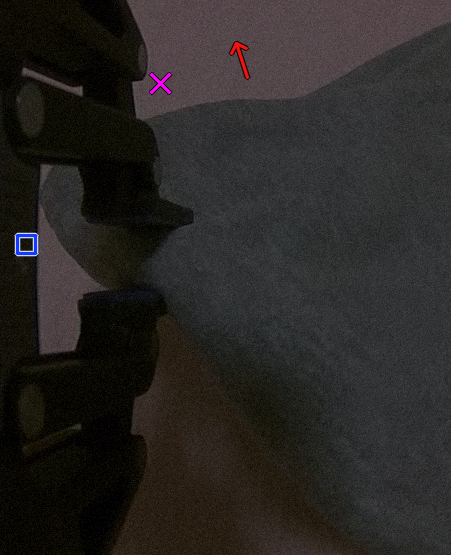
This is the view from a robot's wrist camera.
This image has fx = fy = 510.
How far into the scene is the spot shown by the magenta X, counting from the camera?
303 millimeters.
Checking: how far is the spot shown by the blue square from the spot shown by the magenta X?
263 millimeters.
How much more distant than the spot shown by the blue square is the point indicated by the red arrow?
246 millimeters.
